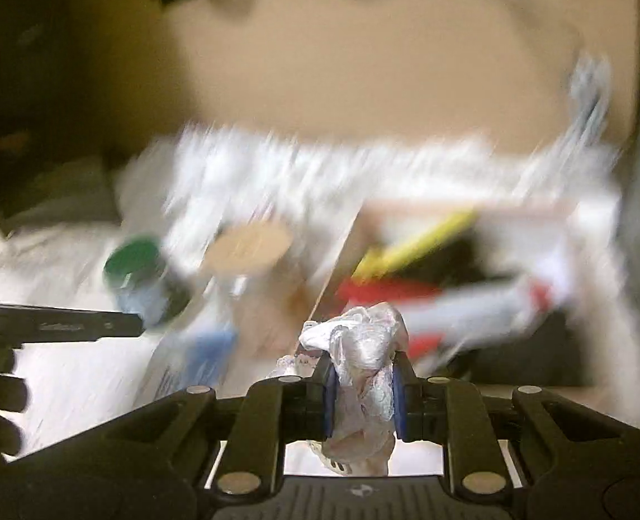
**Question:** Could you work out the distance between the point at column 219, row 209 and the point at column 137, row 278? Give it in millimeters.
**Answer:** 129

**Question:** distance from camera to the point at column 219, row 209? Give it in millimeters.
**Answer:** 445

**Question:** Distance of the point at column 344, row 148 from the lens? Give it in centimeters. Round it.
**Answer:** 43

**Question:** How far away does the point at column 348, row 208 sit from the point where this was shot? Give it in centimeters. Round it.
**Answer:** 43

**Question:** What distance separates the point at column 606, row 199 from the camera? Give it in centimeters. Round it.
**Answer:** 33

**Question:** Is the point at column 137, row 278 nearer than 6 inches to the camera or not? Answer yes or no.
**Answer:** No

